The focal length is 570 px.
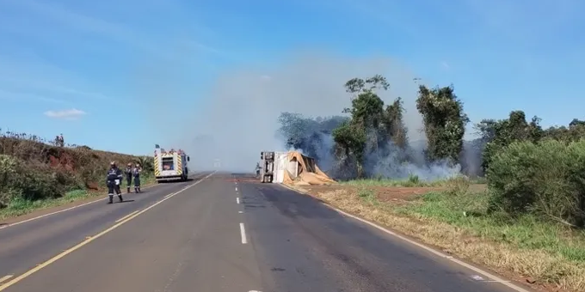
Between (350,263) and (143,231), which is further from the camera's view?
(143,231)

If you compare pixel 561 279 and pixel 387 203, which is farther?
pixel 387 203

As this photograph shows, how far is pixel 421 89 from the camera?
5689cm

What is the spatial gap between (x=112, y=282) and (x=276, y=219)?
36.0 feet

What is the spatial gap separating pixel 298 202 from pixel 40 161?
28197 mm

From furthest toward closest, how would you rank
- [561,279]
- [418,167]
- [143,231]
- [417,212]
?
[418,167]
[417,212]
[143,231]
[561,279]

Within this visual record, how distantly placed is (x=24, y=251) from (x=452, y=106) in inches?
1910

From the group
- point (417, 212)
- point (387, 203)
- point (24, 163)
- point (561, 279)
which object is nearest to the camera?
point (561, 279)

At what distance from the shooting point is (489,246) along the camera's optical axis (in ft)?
43.4

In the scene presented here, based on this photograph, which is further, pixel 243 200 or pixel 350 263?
pixel 243 200

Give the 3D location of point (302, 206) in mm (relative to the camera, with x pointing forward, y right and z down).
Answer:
(25660, 422, 2707)

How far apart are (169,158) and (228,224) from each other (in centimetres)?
3894

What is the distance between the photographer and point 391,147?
64485 millimetres

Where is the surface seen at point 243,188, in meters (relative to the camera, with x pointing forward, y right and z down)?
(41.57, -3.63, 3.11)

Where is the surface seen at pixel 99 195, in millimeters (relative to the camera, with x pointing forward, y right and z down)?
(36682, -12657, 3250)

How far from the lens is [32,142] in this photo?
50418 millimetres

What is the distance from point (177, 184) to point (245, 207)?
87.8ft

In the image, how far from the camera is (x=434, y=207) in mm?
22827

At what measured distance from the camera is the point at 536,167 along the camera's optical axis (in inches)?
699

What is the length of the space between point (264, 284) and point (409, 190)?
26508mm

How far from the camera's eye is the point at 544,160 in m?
17.4

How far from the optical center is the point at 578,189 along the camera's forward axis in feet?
50.7

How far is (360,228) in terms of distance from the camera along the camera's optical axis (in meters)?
17.6
